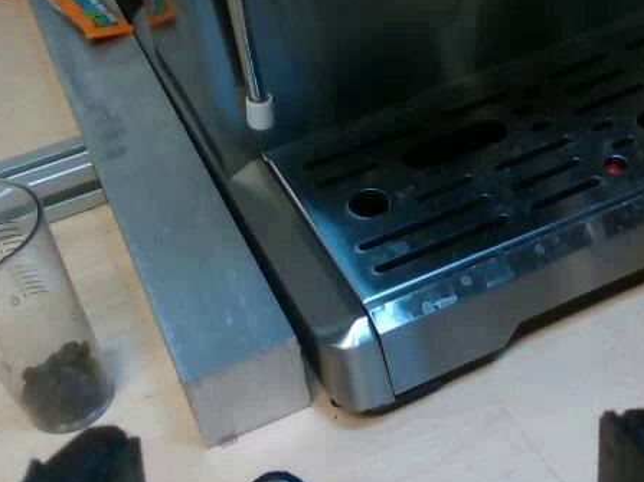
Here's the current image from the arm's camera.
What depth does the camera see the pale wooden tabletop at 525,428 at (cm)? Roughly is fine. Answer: 37
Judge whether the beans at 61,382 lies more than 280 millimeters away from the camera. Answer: yes
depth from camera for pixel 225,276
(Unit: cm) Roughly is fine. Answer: 39
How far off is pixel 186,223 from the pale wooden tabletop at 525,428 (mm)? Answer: 182
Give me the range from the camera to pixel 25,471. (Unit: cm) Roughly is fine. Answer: 39
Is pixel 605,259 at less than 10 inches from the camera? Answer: no
